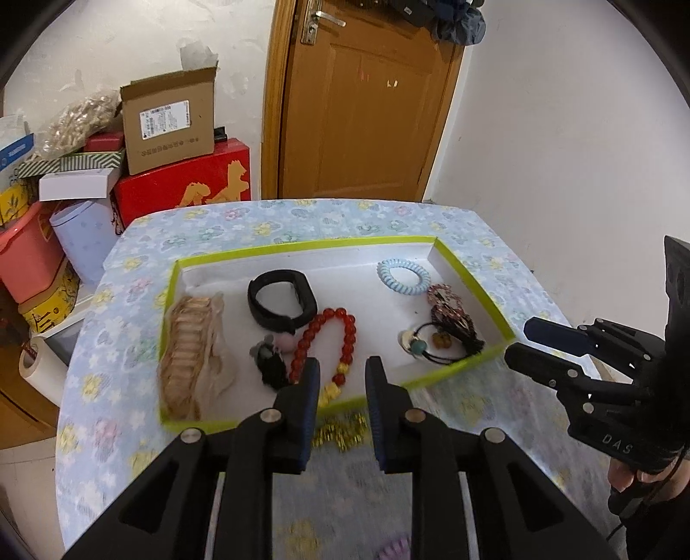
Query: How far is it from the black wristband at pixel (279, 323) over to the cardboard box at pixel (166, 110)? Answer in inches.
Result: 25.1 inches
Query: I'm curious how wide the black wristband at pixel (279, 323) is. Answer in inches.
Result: 2.1 inches
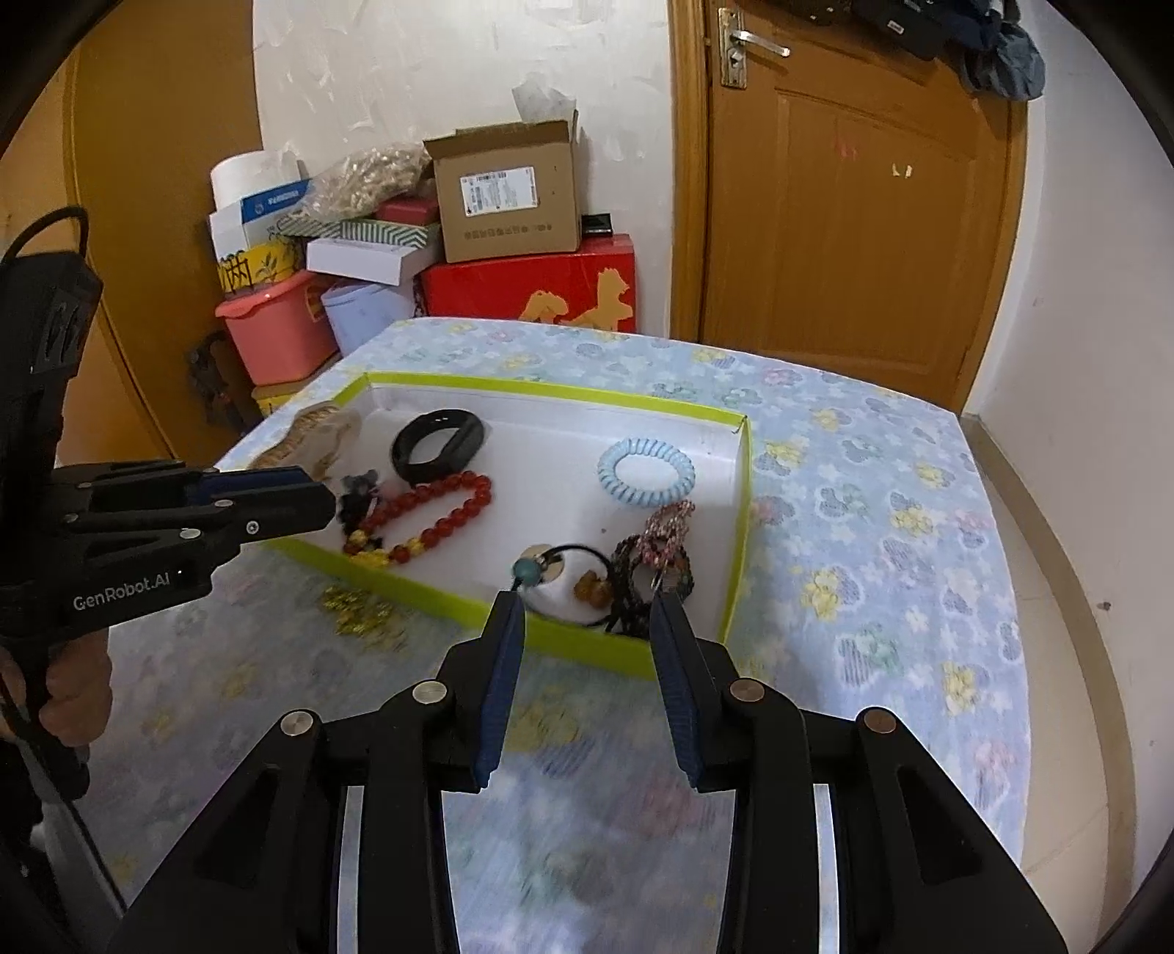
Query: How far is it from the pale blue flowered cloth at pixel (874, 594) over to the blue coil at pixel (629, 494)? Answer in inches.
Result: 5.5 inches
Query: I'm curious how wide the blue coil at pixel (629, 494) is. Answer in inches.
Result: 2.2 inches
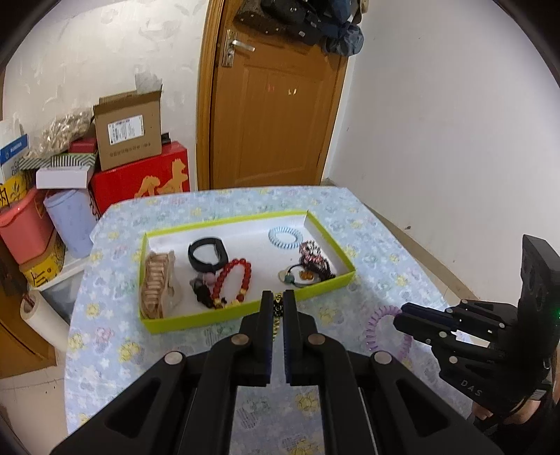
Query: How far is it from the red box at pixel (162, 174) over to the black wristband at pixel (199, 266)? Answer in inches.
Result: 24.4 inches
